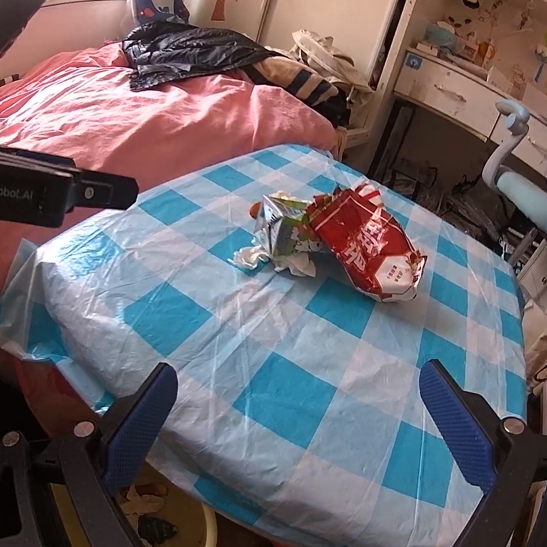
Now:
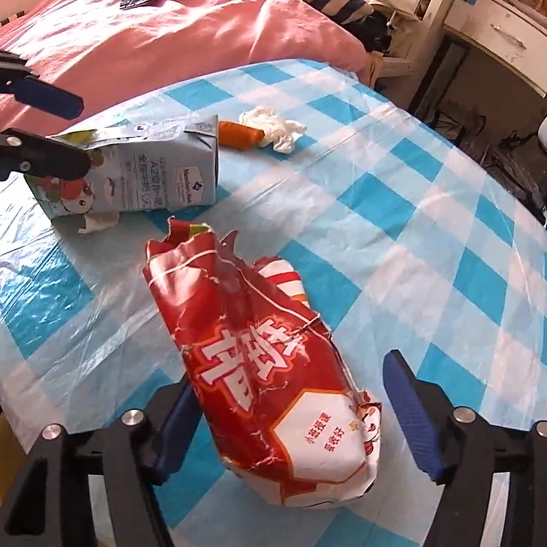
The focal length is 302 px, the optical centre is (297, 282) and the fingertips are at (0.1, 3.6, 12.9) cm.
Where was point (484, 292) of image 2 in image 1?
[452, 299]
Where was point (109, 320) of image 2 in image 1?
[229, 328]
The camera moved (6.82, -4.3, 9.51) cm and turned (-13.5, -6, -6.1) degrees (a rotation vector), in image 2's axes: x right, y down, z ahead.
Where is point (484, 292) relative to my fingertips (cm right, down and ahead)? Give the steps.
Match in image 1: (452, 299)
Lens distortion: noticeable, but triangulation still works here
Without the rotation = (452, 299) rotated by (13.5, 6, 6.1) degrees = (497, 246)
Parallax in y = 246 - 292 = -46 px
Pixels from centre = 246 - 282 = -36 px
Depth = (focal length * move down - pixels from centre * move ahead) / parallax = (302 * (-4.3) - (-36) * 9.51) / (-46) = (-1298.6 - (-342.36)) / (-46) = -956.24 / (-46) = 20.8 cm
Right of the camera ≈ 15.0 cm
Down from the camera ≈ 0.8 cm
From the fingertips = (right, down, depth) - fingertips = (15.0, 0.8, 20.8) - (0.1, 3.6, 12.9) = (14.9, -2.8, 7.9) cm
Between the fingers? no
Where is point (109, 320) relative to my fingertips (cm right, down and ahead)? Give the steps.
Match in image 1: (229, 328)
Lens distortion: too large to triangulate
Estimated depth ≈ 13.2 cm
Right of the camera ≈ -9.7 cm
Down from the camera ≈ 2.0 cm
From the fingertips = (right, down, depth) - fingertips = (-9.7, 2.0, 13.2) - (0.1, 3.6, 12.9) = (-9.8, -1.6, 0.3) cm
Between the fingers? no
